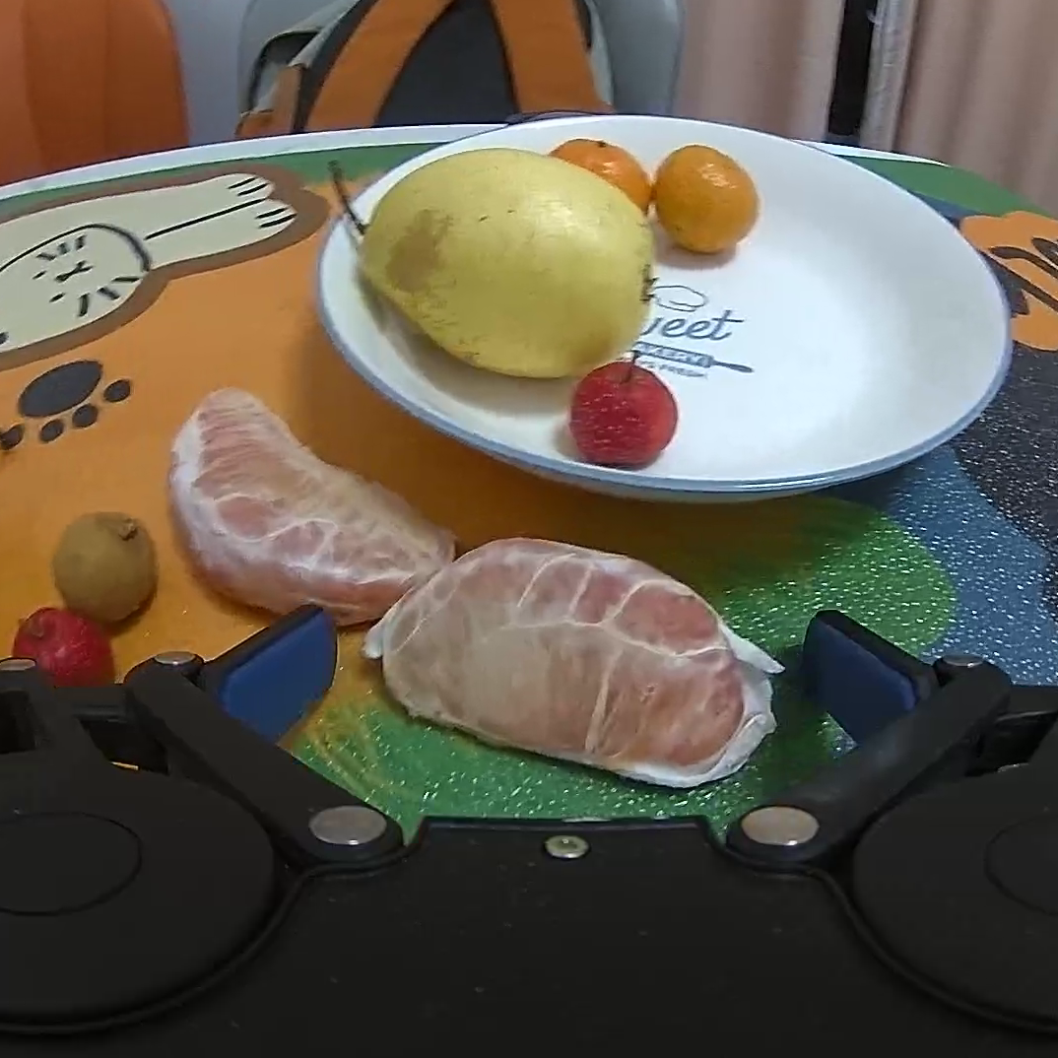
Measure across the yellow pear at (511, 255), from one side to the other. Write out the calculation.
Real span ≈ 5.7 cm
Edge pixels: (475, 364), (544, 156)
Span in pixels = √((544 − 475)² + (364 − 156)²) = 219 px
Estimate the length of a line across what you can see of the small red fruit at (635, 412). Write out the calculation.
Real span ≈ 2.6 cm
Edge pixels: (569, 412), (677, 412)
Span in pixels = 677 − 569 = 108 px
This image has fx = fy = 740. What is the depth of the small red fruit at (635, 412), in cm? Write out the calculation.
Depth = focal length × real span ÷ span in pixels = 740 × 2.6 ÷ 108 = 17.8 cm
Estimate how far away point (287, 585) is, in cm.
14.5
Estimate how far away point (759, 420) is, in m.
0.199
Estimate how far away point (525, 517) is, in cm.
18.2
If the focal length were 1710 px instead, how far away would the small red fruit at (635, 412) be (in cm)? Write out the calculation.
Depth = focal length × real span ÷ span in pixels = 1710 × 2.6 ÷ 108 = 41.2 cm
